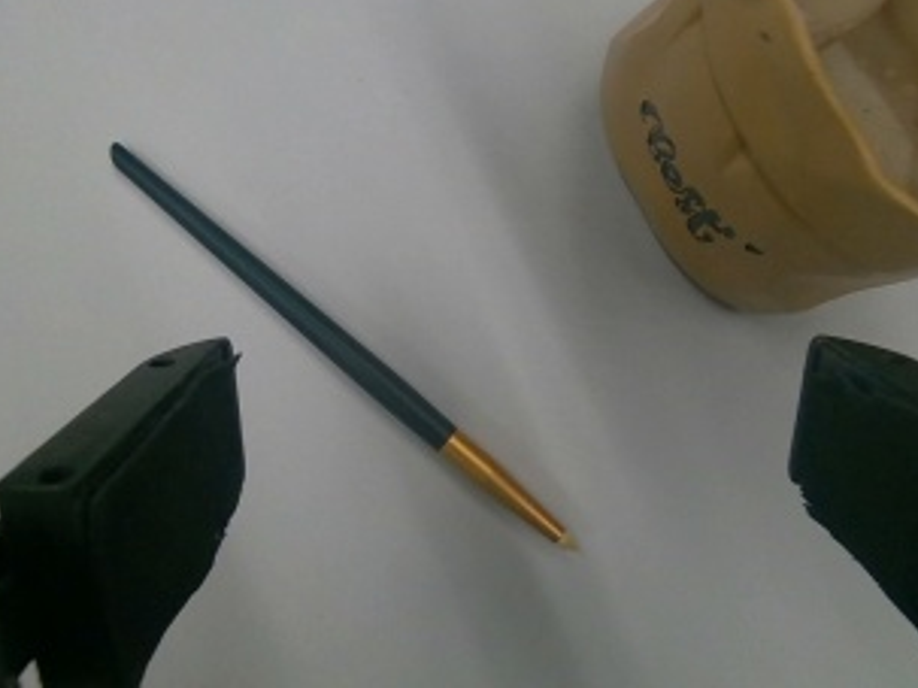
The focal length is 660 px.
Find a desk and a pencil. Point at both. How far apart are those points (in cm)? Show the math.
Desk: at (1, 128), depth ~ 16.6 cm
Pencil: at (334, 344), depth ~ 15.8 cm
Offset across the image ~ 10.2 cm
Depth offset = 16.6 - 15.8 = 0.8 cm
Total distance = sqrt(offset across the image**2 + depth offset**2) = sqrt(10.2**2 + 0.8**2) = 10.2 cm
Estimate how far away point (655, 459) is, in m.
0.17
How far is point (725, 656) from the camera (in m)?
0.16
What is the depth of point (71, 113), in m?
0.17
